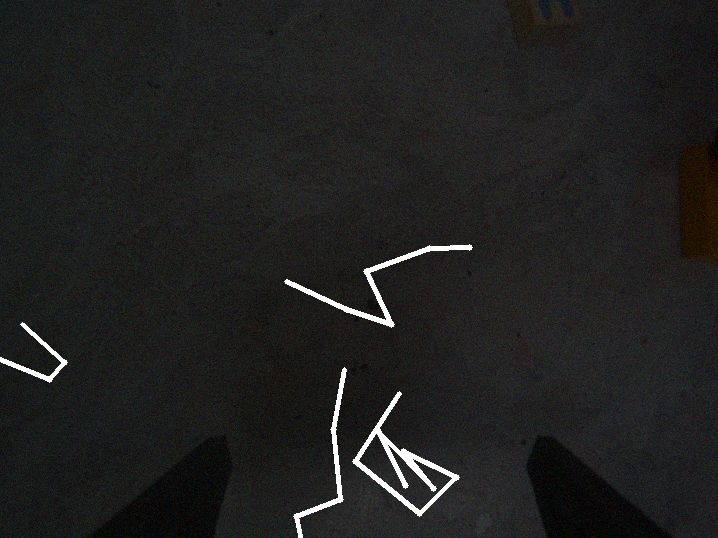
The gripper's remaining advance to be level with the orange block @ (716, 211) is 96 millimetres.
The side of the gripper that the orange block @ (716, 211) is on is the right.
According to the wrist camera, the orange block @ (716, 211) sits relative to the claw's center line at 39 millimetres up.
